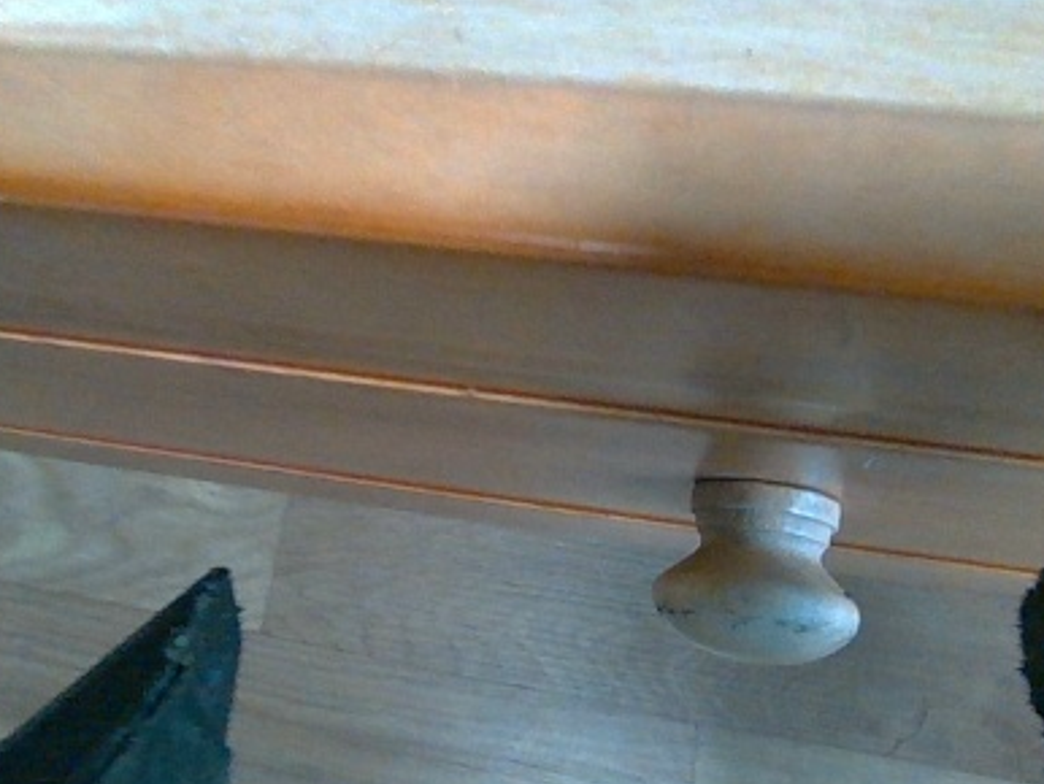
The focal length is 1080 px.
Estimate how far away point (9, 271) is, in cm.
9.8
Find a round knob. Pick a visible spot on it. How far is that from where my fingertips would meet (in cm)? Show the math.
Where the fingertips would meet: at (608, 595), depth ≈ 10.0 cm
Round knob: at (758, 569), depth ≈ 12.2 cm
Forward = object depth - fingertip depth = 12.2 - 10.0 = 2.2 cm
Right of the fingertips ≈ 1.9 cm
Down from the fingertips ≈ 0.2 cm
Distance = √(forward² + right² + down²) = √(2.2² + 1.9² + 0.2²) = 2.9 cm
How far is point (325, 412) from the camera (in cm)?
13.3
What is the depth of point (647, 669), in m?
0.44
